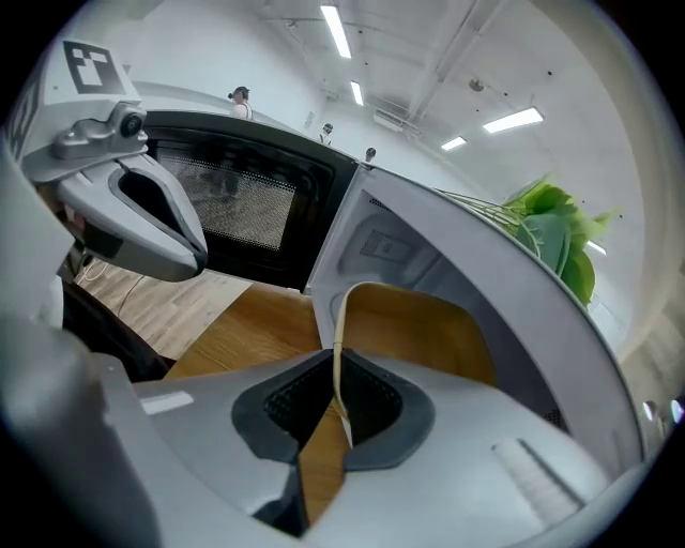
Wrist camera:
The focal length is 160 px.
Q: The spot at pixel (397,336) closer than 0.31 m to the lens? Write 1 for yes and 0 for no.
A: 1
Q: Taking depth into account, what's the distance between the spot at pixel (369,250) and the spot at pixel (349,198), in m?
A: That's roughly 0.122 m.
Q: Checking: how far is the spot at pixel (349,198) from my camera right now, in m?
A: It's about 0.203 m away.
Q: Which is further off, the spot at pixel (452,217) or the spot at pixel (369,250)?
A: Looks like the spot at pixel (369,250).
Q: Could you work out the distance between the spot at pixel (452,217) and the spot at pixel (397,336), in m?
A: They're about 0.120 m apart.
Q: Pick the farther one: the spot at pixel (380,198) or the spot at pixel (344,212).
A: It would be the spot at pixel (344,212).
